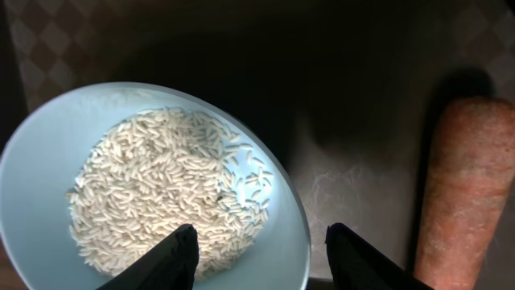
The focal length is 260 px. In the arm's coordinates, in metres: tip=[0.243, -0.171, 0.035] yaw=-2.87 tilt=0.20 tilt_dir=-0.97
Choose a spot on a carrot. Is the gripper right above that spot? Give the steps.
Carrot: pixel (471, 172)
Where the gripper would land: (262, 195)
Error right in the picture: about 0.080 m
Error up in the picture: about 0.022 m
Picture right, in the arm's axes = (cos(yaw), sin(yaw)) = (cos(-2.87), sin(-2.87)) = (-0.963, -0.268)
Picture up, in the arm's axes = (-sin(yaw), cos(yaw)) = (0.268, -0.963)
Move = error right * picture right + error up * picture up = 0.080 * (-0.963, -0.268) + 0.022 * (0.268, -0.963) = (-0.071, -0.043) m
Target = tip + move = (0.243, -0.171) + (-0.071, -0.043) = (0.172, -0.214) m
Distance to move = sqrt((-0.071)^2 + (-0.043)^2) = 0.083 m
Lined up (within 0.02 m)? 0.083 >= 0.02, so no
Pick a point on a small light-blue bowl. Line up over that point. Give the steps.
Small light-blue bowl: pixel (54, 138)
Where the gripper would land: (262, 195)
Error right in the picture: about -0.079 m
Error up in the picture: about 0.033 m
Picture right, in the arm's axes = (cos(yaw), sin(yaw)) = (cos(-2.87), sin(-2.87)) = (-0.963, -0.268)
Picture up, in the arm's axes = (-sin(yaw), cos(yaw)) = (0.268, -0.963)
Move = error right * picture right + error up * picture up = -0.079 * (-0.963, -0.268) + 0.033 * (0.268, -0.963) = (0.085, -0.011) m
Target = tip + move = (0.243, -0.171) + (0.085, -0.011) = (0.328, -0.182) m
Distance to move = sqrt(0.085^2 + (-0.011)^2) = 0.086 m
Already lined up (within 0.02 m)? 0.086 >= 0.02, so no
